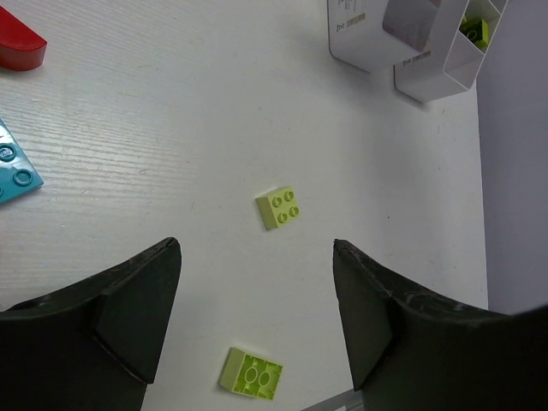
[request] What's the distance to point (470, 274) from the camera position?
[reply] 62.5 cm from the camera.
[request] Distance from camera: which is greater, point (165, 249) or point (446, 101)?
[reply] Point (446, 101).
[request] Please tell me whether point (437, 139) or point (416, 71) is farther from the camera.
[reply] Point (437, 139), by depth.
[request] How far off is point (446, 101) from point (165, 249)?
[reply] Approximately 63.8 cm.
